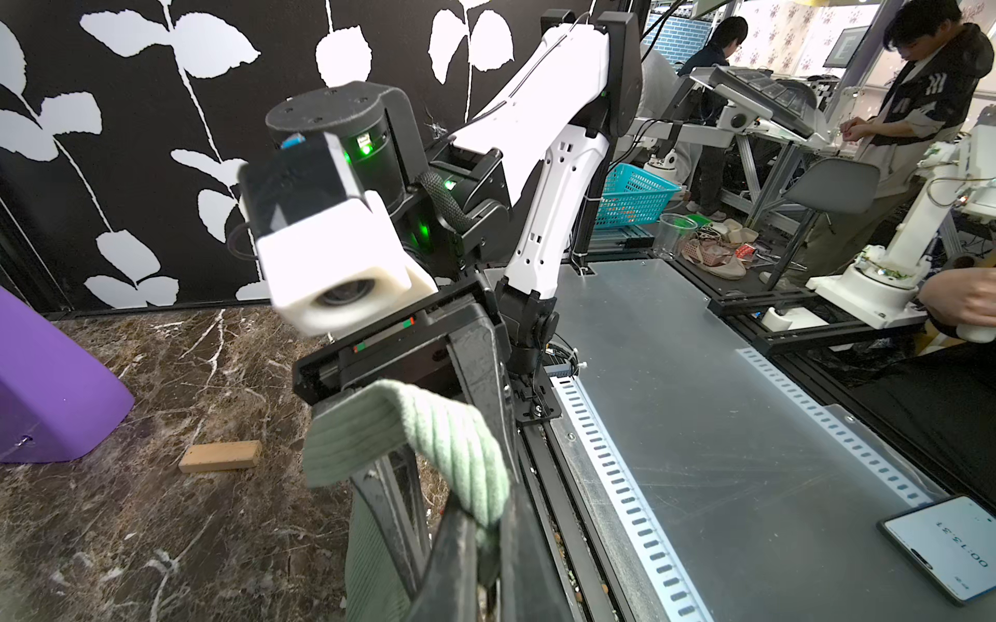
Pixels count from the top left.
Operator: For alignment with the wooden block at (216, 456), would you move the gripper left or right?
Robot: I'd say left.
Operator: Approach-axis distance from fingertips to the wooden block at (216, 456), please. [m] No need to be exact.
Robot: About 0.22 metres along the axis.
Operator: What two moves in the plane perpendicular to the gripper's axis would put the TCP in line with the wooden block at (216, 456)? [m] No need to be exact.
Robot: It's 0.31 metres left and 0.24 metres down in the gripper's frame.
